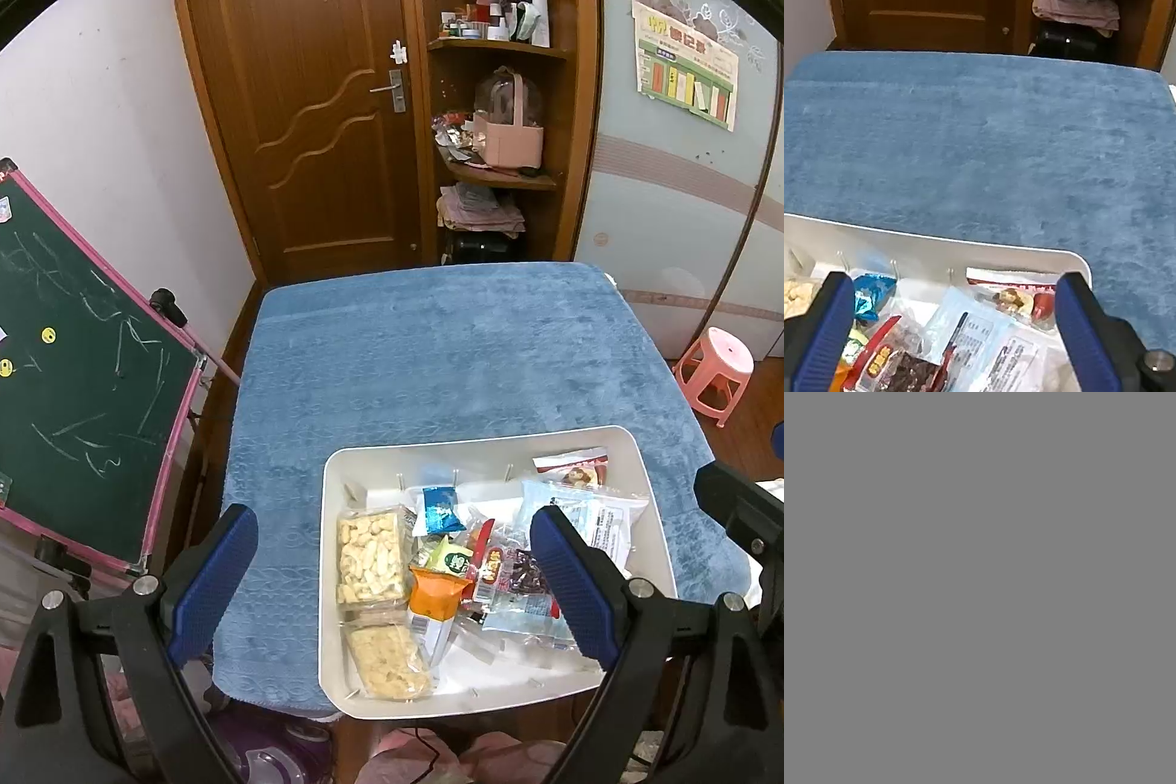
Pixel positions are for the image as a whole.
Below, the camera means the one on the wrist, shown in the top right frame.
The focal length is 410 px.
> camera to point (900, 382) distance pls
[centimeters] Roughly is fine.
30 centimeters
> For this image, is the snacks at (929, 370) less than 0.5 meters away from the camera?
yes
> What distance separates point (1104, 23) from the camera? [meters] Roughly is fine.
1.20 meters
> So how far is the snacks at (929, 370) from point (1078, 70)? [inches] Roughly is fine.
22 inches
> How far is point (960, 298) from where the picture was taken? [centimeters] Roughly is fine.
35 centimeters
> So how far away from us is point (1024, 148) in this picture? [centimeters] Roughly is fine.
55 centimeters
